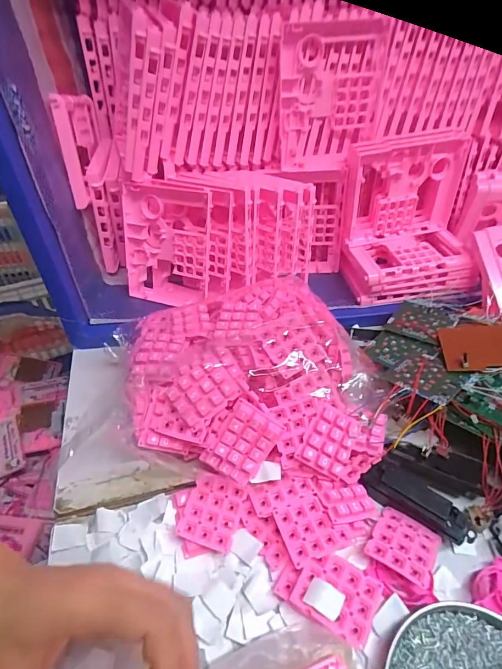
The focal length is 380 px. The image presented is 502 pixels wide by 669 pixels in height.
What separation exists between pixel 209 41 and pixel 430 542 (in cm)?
56.7

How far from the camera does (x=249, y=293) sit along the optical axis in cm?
43.5

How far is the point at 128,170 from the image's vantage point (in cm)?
49.8

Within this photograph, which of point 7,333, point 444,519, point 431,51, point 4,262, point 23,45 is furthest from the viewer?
point 4,262

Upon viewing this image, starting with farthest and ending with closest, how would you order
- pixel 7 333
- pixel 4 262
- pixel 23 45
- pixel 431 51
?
pixel 4 262, pixel 7 333, pixel 431 51, pixel 23 45

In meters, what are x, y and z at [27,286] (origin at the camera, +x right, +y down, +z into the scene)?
(-0.635, -0.137, 1.070)

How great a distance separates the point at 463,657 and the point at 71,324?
51.0 centimetres

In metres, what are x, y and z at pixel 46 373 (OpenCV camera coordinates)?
(-0.613, 0.118, 1.127)

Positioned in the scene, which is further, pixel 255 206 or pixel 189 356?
pixel 255 206

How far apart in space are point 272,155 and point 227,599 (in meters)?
0.52

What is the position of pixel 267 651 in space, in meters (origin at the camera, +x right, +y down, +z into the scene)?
(0.012, 0.219, 0.260)

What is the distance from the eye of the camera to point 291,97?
0.48 meters

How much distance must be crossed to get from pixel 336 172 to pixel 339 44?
144mm

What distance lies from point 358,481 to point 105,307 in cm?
41.7

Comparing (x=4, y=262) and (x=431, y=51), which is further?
(x=4, y=262)

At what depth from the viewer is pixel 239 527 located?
0.34 meters

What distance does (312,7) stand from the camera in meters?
0.48

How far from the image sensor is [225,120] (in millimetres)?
501

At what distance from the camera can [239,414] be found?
0.33 m

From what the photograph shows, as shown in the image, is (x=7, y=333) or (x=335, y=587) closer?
(x=335, y=587)

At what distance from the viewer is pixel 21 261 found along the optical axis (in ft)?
5.48

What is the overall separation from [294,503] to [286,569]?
52 millimetres

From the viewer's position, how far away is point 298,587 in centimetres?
30.2
